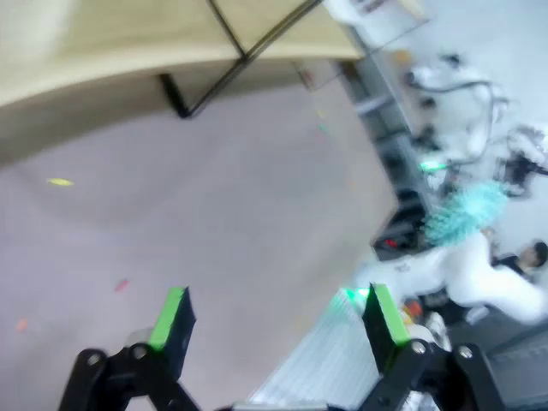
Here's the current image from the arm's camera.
point-to-point distance the surface at (20, 128)–the surface at (138, 159) (cm) = 17.9
proximity winner the surface at (518, 226) vs the surface at (20, 128) = surface at (20, 128)
depth at the surface at (241, 360) (cm) = 42.6
